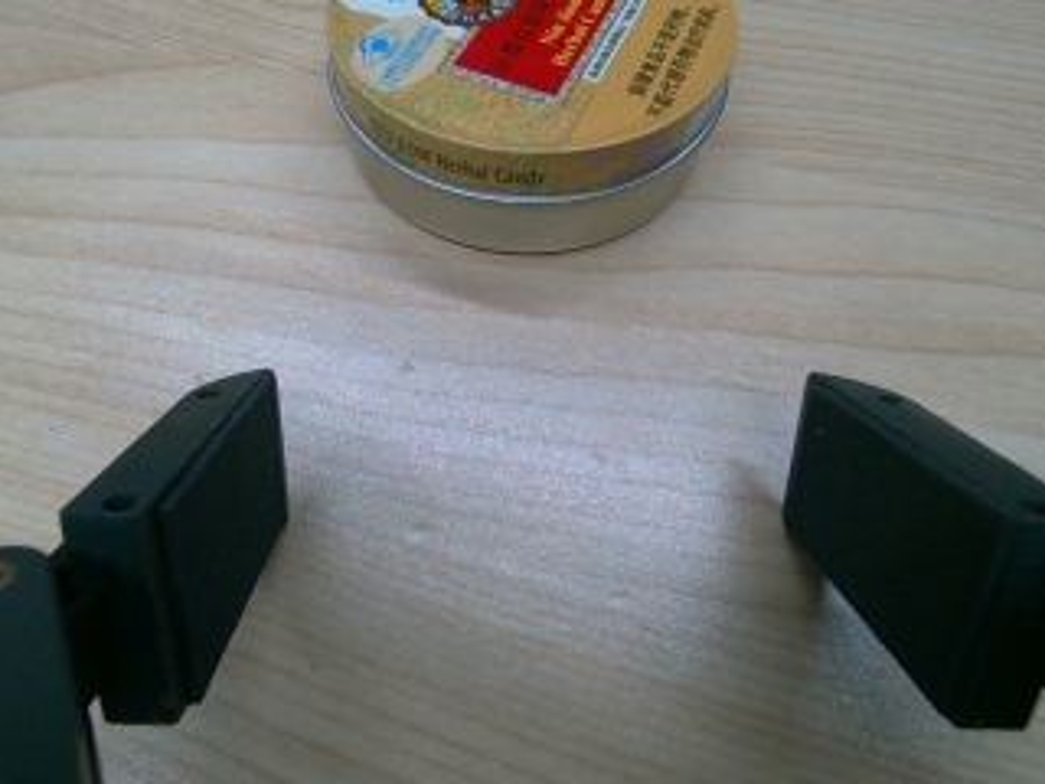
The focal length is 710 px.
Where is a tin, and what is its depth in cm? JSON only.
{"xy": [530, 112], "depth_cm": 10.8}
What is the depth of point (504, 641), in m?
0.095
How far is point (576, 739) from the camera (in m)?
0.090
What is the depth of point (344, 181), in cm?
13.4
